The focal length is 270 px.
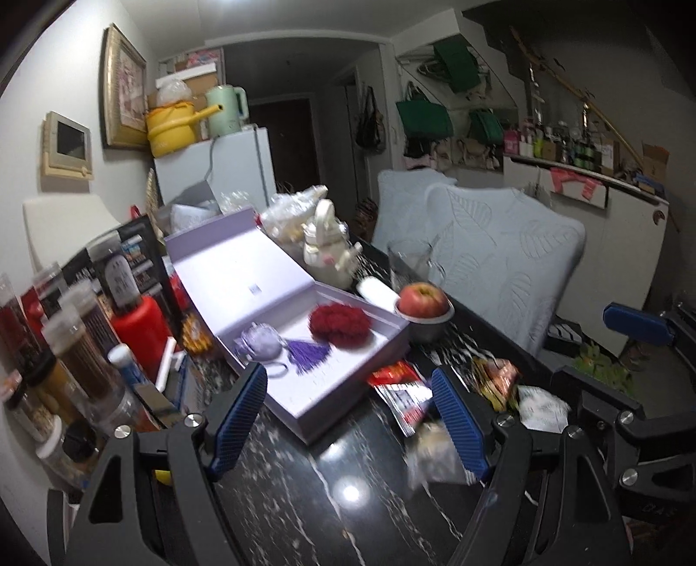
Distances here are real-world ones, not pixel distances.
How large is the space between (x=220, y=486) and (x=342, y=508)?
14.7 cm

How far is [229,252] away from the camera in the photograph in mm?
528

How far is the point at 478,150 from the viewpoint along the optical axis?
205.1 centimetres

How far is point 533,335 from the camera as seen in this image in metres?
0.453

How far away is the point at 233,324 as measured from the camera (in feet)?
1.373

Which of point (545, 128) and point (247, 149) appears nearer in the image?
point (247, 149)

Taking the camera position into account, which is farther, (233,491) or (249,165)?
(249,165)

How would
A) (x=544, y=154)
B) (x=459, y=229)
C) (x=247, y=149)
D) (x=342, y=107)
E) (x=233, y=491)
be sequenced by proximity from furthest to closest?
(x=342, y=107), (x=544, y=154), (x=247, y=149), (x=459, y=229), (x=233, y=491)

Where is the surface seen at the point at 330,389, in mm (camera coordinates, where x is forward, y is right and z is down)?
(292, -18, 109)

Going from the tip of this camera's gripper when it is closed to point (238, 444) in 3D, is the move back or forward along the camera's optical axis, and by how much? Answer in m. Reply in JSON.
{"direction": "back", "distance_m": 0.054}

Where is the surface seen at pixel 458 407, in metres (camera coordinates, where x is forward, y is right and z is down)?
(0.083, 0.040, 0.040)

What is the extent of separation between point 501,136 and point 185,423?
9.251ft

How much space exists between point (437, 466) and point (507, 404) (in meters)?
0.122

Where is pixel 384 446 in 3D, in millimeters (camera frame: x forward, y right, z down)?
(274, 44, 178)

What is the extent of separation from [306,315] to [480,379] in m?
0.341

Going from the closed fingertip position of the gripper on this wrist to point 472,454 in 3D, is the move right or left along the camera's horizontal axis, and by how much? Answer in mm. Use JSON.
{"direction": "right", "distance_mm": 40}

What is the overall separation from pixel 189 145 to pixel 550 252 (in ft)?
4.139

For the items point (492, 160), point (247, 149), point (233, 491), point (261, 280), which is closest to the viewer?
point (233, 491)

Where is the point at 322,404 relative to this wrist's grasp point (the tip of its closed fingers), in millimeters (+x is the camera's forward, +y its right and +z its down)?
(158, -28, 92)

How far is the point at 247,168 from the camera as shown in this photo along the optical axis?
39.15 inches

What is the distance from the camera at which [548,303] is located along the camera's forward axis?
0.423 metres

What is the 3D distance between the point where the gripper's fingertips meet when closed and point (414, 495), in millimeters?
208

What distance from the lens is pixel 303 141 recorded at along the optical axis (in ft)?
11.266

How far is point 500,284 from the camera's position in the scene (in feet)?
1.721

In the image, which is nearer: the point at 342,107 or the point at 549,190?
the point at 549,190

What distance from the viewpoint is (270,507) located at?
212 mm

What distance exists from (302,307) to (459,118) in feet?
7.964
